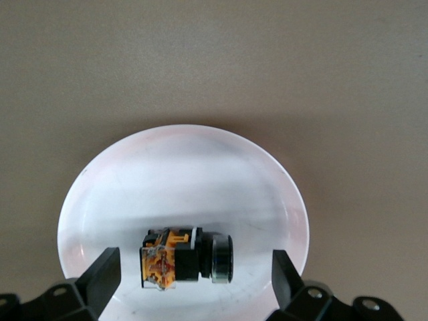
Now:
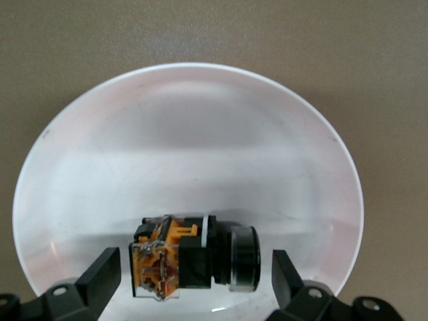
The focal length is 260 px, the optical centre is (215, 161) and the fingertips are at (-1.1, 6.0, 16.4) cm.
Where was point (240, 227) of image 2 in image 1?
[220, 235]
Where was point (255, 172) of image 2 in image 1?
[230, 195]
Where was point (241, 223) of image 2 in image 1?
[221, 233]
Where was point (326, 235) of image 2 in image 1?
[285, 240]
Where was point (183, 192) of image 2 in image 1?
[178, 211]
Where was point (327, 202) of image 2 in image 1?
[284, 217]
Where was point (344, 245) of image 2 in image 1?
[298, 247]
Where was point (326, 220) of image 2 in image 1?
[285, 229]
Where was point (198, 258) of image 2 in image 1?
[188, 257]
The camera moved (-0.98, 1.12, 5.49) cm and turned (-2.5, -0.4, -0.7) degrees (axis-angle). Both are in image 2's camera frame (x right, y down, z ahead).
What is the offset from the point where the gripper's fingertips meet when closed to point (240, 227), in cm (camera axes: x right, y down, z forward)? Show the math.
In image 1: (220, 235)
Lens distortion: small
Corrected for the turn = (220, 235) rotated by (2.5, 0.4, 0.7) degrees = (221, 223)
Disparity in x = 221 − 240 = -19 px
Pixels from centre = 221 − 215 = 6 px
Depth = (focal length × move right − pixels from centre × move ahead) ÷ disparity = (260 × (-0.98) − 6 × 5.49) ÷ (-19) = (-254.8 − 32.94) ÷ (-19) = -287.74 ÷ (-19) = 15.1 cm
Right of the camera = (x − centre x) × depth ÷ focal length = (240 − 215) × 15.1 ÷ 260 = 1.5 cm
Down from the camera = (y − centre y) × depth ÷ focal length = (227 − 161) × 15.1 ÷ 260 = 3.8 cm
From the fingertips = (right, down, depth) − fingertips = (1.5, 3.8, 15.1) − (-1.1, 6.0, 16.4) = (2.6, -2.2, -1.3) cm
Would the fingertips close on that exact spot? no
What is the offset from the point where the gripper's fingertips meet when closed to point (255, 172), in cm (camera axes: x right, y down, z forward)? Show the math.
In image 1: (230, 195)
Lens distortion: small
Corrected for the turn = (230, 195) rotated by (2.5, 0.4, 0.7) degrees = (231, 184)
Disparity in x = 231 − 255 = -24 px
Pixels from centre = 231 − 215 = 16 px
Depth = (focal length × move right − pixels from centre × move ahead) ÷ disparity = (260 × (-0.98) − 16 × 5.49) ÷ (-24) = (-254.8 − 87.84) ÷ (-24) = -342.64 ÷ (-24) = 14.3 cm
Right of the camera = (x − centre x) × depth ÷ focal length = (255 − 215) × 14.3 ÷ 260 = 2.2 cm
Down from the camera = (y − centre y) × depth ÷ focal length = (172 − 161) × 14.3 ÷ 260 = 0.6 cm
From the fingertips = (right, down, depth) − fingertips = (2.2, 0.6, 14.3) − (-1.1, 6.0, 16.4) = (3.3, -5.4, -2.1) cm
Would the fingertips close on that exact spot? no
